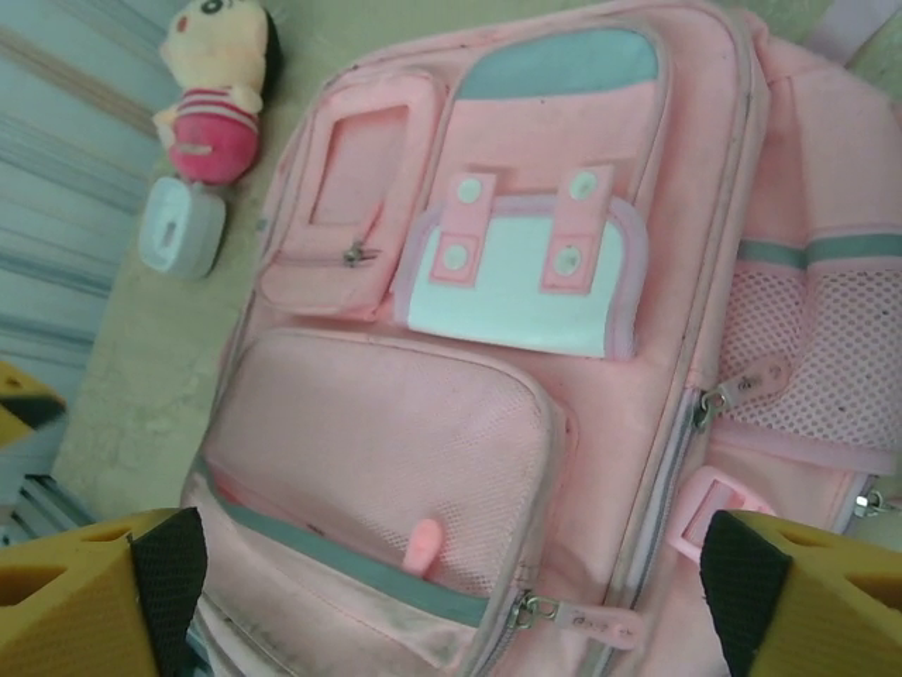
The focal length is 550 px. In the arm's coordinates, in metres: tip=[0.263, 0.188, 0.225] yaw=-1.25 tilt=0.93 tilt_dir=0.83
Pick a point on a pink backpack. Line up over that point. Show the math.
Pink backpack: pixel (509, 366)
Spot straight below the gripper: (654, 530)
Error right in the image ≈ -0.047 m
Error up in the image ≈ 0.064 m
Image right, in the arm's axes = (cos(yaw), sin(yaw)) = (cos(-1.25), sin(-1.25)) = (0.315, -0.949)
Image up, in the arm's axes = (-sin(yaw), cos(yaw)) = (0.949, 0.315)
Move = error right × image right + error up × image up = -0.047 × (0.315, -0.949) + 0.064 × (0.949, 0.315) = (0.046, 0.065) m
New position = tip + move = (0.263, 0.188) + (0.046, 0.065) = (0.309, 0.253) m
Length of the move = √(0.046² + 0.065²) = 0.080 m
Lined up to begin with (within 0.02 m)? 0.080 ≥ 0.02, so no
